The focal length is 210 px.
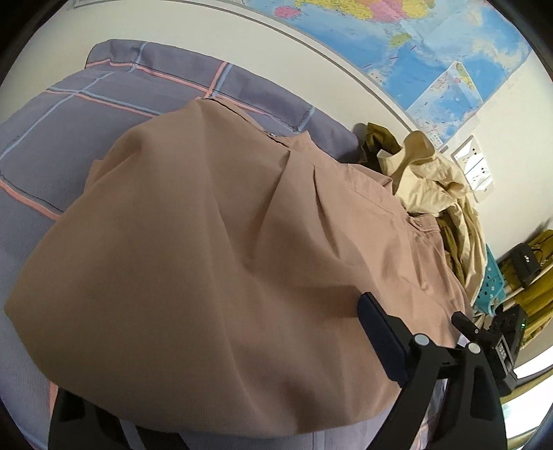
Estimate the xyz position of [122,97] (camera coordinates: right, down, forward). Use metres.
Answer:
(-0.188, -0.171, 0.164)

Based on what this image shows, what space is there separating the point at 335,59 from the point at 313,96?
0.084 meters

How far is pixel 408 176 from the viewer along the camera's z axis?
11.51 inches

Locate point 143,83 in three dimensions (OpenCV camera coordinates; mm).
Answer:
(-191, -219, 197)

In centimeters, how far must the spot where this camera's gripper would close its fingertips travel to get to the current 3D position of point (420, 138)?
33.9

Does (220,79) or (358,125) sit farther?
(358,125)

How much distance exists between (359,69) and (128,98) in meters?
0.353

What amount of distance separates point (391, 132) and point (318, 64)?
7.64 inches

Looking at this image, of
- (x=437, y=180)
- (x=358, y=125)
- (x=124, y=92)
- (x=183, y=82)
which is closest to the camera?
(x=124, y=92)

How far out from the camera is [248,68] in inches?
10.78

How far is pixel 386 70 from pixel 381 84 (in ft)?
0.105

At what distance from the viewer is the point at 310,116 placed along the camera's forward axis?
1.060ft

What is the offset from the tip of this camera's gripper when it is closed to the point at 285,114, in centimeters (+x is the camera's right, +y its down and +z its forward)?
(1.5, -24.6, 19.1)

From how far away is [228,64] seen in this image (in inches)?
10.19

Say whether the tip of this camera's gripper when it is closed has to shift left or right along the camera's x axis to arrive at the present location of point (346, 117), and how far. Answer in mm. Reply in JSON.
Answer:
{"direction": "right", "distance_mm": 130}

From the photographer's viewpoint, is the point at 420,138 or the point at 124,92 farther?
the point at 420,138

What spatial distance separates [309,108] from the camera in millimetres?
316

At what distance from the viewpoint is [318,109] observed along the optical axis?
0.323m

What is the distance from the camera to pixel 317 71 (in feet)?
0.892

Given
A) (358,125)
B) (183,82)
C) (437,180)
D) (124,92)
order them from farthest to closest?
(358,125) > (437,180) > (183,82) > (124,92)

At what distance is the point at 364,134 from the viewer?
0.353 m

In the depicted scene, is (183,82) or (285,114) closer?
(183,82)

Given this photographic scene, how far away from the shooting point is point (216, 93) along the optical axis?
0.279 metres

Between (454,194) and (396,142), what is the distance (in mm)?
152

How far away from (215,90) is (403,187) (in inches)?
13.67

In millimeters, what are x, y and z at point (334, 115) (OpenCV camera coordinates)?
(106, -224, 334)
